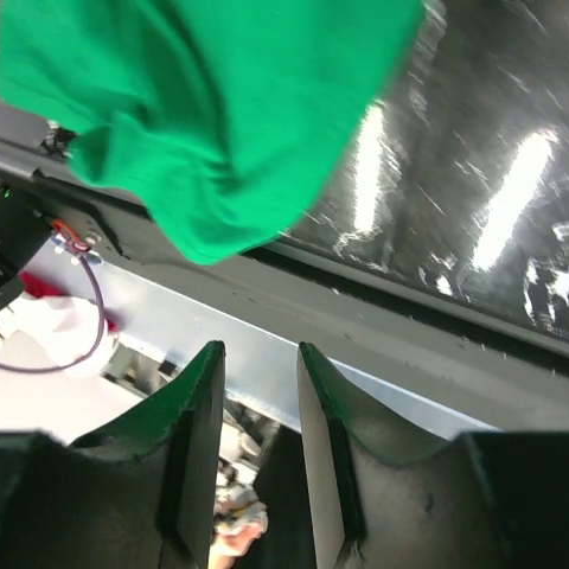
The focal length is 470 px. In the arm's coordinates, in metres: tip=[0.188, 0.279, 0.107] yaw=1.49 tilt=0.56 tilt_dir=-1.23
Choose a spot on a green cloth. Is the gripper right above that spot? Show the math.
Green cloth: at (217, 109)
Where the gripper would land: (380, 148)
Offset right in the picture ≈ -0.067 m
Offset up in the picture ≈ 0.005 m
Picture right, in the arm's axes = (cos(yaw), sin(yaw)) = (cos(1.49), sin(1.49)) = (0.081, 0.997)
Picture up, in the arm's axes = (-sin(yaw), cos(yaw)) = (-0.997, 0.081)
Move = offset right × picture right + offset up × picture up = -0.067 × (0.081, 0.997) + 0.005 × (-0.997, 0.081) = (-0.010, -0.066) m
Target = tip + move = (0.188, 0.279) + (-0.010, -0.066) = (0.178, 0.213) m
Length of the move = √((-0.010)² + (-0.066)²) = 0.067 m
Lined up (within 0.02 m)? 0.067 ≥ 0.02, so no
